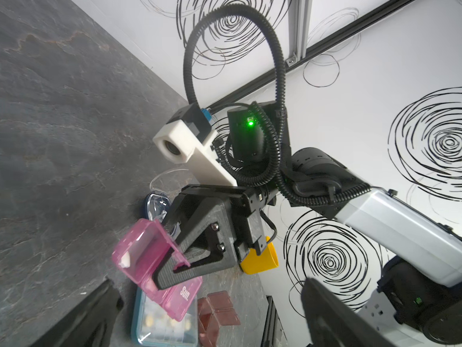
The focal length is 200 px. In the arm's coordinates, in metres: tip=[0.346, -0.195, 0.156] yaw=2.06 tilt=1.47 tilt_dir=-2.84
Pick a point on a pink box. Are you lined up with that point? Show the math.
Pink box: pixel (140, 250)
Where the gripper would land if lowered straight down: (22, 333)
Error right in the image ≈ 0.012 m
Error up in the image ≈ 0.041 m
Image right, in the arm's axes = (cos(yaw), sin(yaw)) = (cos(2.06), sin(2.06)) = (-0.470, 0.883)
Image up, in the arm's axes = (-sin(yaw), cos(yaw)) = (-0.883, -0.470)
Move = error right × image right + error up × image up = 0.012 × (-0.470, 0.883) + 0.041 × (-0.883, -0.470) = (-0.042, -0.009) m
New position = tip + move = (0.346, -0.195) + (-0.042, -0.009) = (0.304, -0.204) m
Length of the move = √((-0.042)² + (-0.009)²) = 0.043 m
Lined up (within 0.02 m)? 0.043 ≥ 0.02, so no
